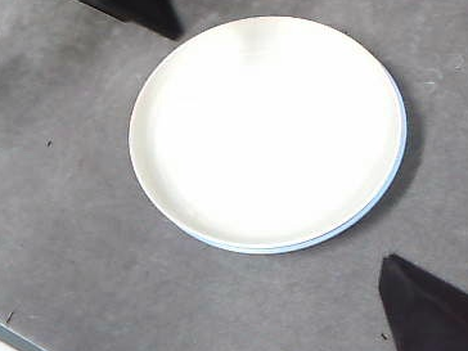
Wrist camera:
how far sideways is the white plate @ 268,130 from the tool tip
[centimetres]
right by 8.0cm
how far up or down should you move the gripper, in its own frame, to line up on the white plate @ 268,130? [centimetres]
down by 9.1cm
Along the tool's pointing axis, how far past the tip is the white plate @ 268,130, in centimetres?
32.7cm
